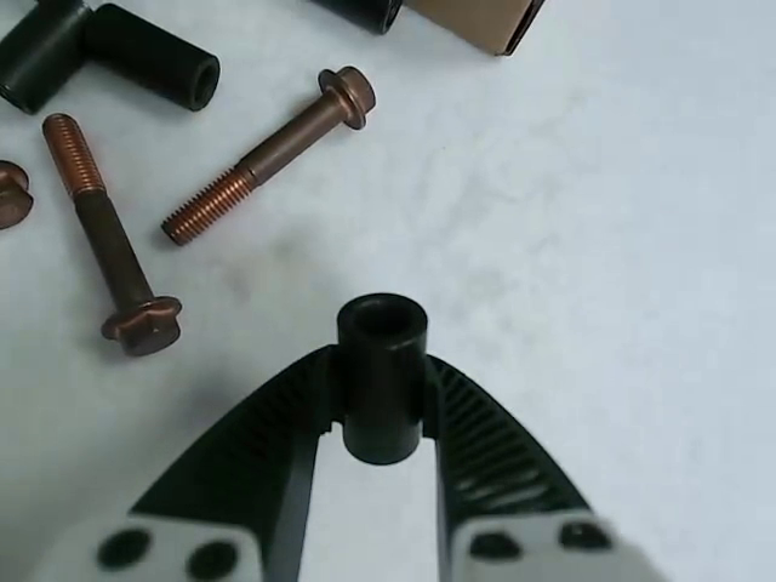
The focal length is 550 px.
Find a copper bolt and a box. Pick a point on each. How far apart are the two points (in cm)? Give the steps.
Copper bolt: pixel (346, 102), depth ≈ 16.9 cm
Box: pixel (494, 24), depth ≈ 18.3 cm
Offset in the image plane ≈ 5.7 cm
Depth offset = 18.3 − 16.9 = 1.4 cm
Straight-line distance = √(offset in the image plane² + depth offset²) = √(5.7² + 1.4²) = 5.9 cm
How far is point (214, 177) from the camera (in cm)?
16.9
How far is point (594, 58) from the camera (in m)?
0.20
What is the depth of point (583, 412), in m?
0.17
